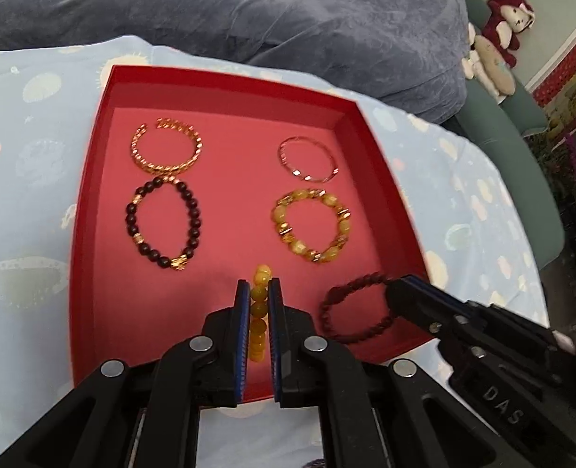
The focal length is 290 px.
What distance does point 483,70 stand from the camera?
1.23 m

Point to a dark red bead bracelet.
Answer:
(352,307)

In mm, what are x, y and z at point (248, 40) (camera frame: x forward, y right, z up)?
(607, -90, 485)

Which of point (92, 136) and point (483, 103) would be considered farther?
point (483, 103)

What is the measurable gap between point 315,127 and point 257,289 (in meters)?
0.23

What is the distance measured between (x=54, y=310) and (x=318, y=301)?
187mm

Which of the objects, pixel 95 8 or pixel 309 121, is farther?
pixel 95 8

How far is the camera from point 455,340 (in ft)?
0.35

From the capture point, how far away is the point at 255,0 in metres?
0.55

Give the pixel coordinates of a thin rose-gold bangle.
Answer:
(307, 158)

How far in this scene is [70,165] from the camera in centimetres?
17.2

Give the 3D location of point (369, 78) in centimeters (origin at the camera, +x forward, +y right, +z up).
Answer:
(79.2, 26.7, 47.9)

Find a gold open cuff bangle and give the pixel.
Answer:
(168,147)

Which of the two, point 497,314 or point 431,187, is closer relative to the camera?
point 497,314

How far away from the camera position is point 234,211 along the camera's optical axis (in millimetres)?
218

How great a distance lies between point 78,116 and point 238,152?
0.15m

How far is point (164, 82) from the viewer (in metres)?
0.20

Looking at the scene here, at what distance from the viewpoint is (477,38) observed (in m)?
1.19

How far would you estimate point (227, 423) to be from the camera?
0.502ft

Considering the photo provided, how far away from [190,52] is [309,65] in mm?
334

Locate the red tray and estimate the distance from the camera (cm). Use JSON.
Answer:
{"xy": [361, 141], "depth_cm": 27.4}
